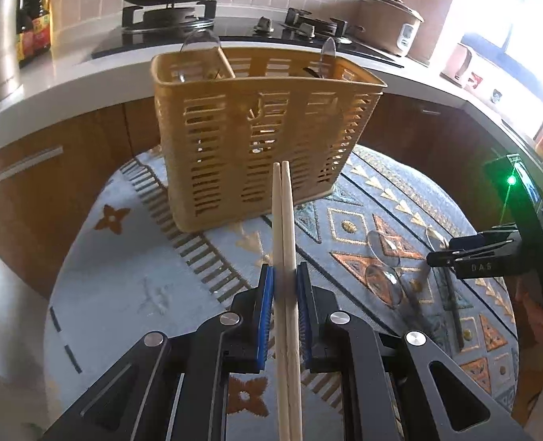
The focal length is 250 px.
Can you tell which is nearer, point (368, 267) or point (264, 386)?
point (264, 386)

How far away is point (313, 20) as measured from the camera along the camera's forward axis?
0.508 metres

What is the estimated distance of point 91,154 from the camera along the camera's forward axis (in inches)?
10.76

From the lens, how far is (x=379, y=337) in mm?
68

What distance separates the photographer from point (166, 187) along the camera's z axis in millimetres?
250

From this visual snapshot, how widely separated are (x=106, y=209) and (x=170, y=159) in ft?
0.421

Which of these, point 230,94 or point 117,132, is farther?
point 117,132

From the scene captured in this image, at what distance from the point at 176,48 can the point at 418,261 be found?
0.423 meters

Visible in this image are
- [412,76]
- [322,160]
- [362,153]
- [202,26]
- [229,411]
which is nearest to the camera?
[229,411]

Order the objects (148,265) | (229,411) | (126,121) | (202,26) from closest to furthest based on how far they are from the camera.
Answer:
(229,411) → (148,265) → (126,121) → (202,26)

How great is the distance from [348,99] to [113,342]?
10.61 inches

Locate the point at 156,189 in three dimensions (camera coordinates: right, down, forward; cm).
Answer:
(-12.5, -3.2, 24.6)

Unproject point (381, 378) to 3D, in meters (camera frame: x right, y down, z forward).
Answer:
(0.028, 0.041, 0.049)

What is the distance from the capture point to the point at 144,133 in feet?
0.999

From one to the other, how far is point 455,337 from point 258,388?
217mm

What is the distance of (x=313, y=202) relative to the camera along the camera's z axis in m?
0.274

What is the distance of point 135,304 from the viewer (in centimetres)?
17.3

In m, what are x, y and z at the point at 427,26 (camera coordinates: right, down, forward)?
(0.838, -1.060, 0.818)

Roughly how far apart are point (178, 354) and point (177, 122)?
0.399ft

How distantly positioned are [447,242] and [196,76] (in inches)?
13.93

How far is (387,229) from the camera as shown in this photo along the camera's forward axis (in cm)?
27.0

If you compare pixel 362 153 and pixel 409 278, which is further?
pixel 362 153

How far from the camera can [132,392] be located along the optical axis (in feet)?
0.149
